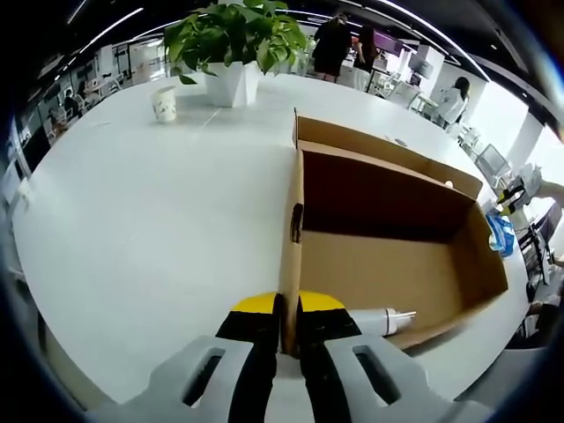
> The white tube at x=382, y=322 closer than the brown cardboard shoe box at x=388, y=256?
Yes.
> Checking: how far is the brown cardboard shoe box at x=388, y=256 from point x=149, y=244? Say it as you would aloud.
Twelve inches.
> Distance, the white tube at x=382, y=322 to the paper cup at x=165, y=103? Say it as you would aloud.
Twenty-one inches.
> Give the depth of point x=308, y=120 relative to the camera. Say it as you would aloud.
Eleven inches.
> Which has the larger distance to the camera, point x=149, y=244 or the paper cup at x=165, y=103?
The paper cup at x=165, y=103.
